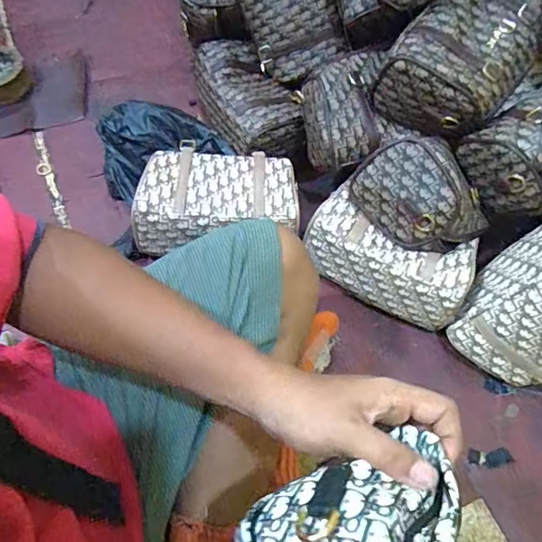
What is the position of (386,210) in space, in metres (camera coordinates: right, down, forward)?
(0.153, -0.080, 0.646)

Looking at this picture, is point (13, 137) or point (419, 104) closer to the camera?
point (419, 104)

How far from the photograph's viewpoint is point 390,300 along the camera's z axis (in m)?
0.68

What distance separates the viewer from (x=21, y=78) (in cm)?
89.7

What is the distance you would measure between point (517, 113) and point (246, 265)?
390 millimetres

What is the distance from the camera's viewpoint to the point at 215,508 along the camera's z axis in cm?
49.5

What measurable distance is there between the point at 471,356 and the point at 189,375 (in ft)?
1.50

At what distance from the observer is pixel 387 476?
0.29m

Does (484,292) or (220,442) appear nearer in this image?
(220,442)

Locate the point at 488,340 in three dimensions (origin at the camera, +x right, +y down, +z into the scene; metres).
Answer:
(0.282, 0.090, 0.641)

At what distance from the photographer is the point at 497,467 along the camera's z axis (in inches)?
25.58

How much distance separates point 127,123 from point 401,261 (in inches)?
19.54

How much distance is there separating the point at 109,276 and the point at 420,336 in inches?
19.47

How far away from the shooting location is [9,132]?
35.03 inches

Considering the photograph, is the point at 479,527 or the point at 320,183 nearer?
the point at 479,527

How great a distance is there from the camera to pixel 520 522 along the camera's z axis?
24.57 inches

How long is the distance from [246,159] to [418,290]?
305 millimetres

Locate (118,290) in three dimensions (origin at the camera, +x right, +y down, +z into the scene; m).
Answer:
(-0.112, 0.014, 0.353)

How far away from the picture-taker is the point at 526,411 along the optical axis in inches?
26.78

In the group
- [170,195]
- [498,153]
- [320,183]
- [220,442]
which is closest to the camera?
[220,442]

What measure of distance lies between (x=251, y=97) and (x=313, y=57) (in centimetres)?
11.7

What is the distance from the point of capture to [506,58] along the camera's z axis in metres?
0.60

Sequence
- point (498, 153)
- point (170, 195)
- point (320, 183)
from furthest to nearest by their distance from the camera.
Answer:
point (320, 183), point (170, 195), point (498, 153)
